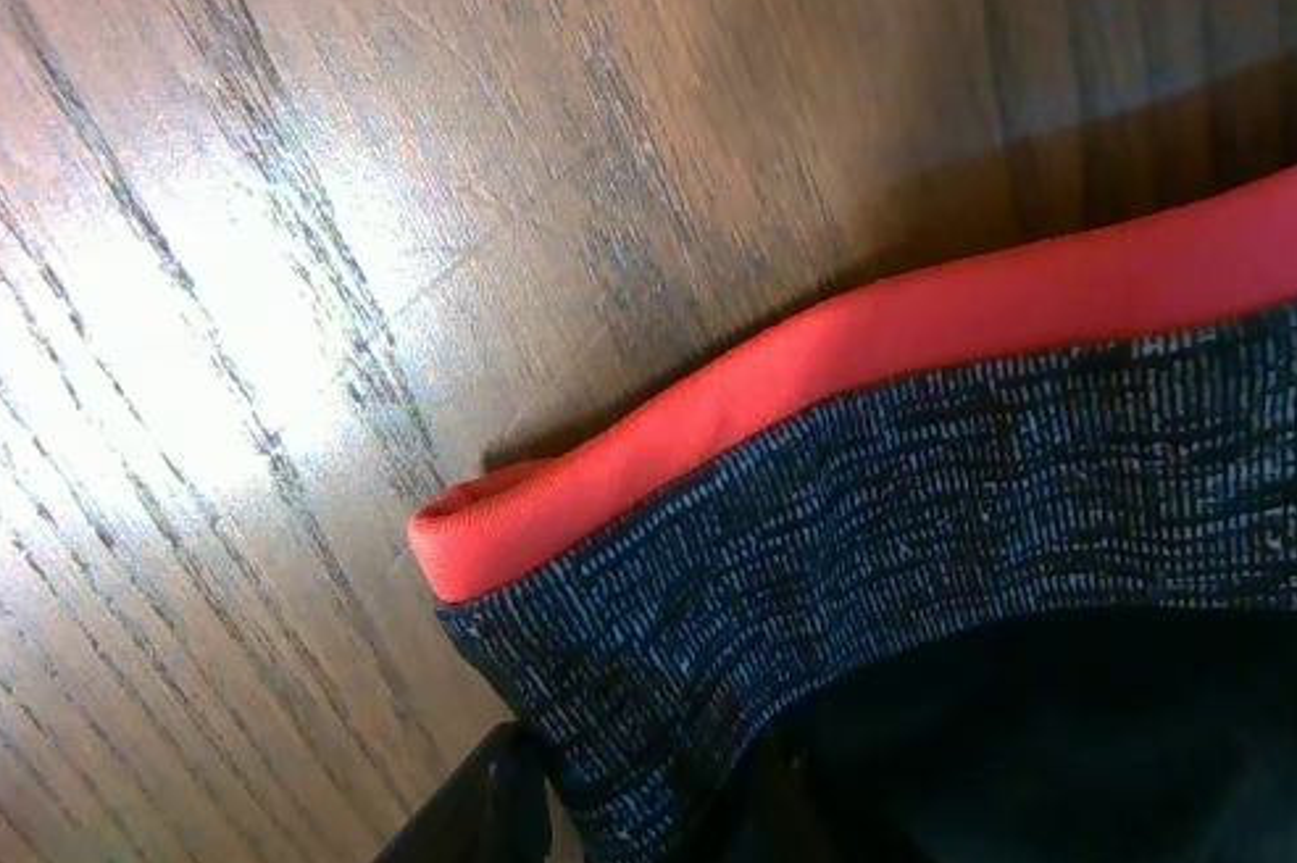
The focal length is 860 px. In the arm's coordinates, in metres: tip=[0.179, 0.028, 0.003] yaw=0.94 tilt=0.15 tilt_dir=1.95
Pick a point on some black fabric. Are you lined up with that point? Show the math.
Black fabric: at (1235, 464)
Going straight down, the gripper lands at: (639, 704)
Offset right in the picture ≈ 0.065 m
Offset up in the picture ≈ 0.034 m
Picture right, in the arm's axes = (cos(yaw), sin(yaw)) = (cos(0.94), sin(0.94)) = (0.590, 0.808)
Picture up, in the arm's axes = (-sin(yaw), cos(yaw)) = (-0.808, 0.590)
Move = offset right * picture right + offset up * picture up = 0.065 * (0.590, 0.808) + 0.034 * (-0.808, 0.590) = (0.011, 0.073) m
New position = tip + move = (0.179, 0.028) + (0.011, 0.073) = (0.190, 0.101) m
Length of the move = sqrt(0.011^2 + 0.073^2) = 0.074 m
Lined up (within 0.02 m)? 0.074 >= 0.02, so no
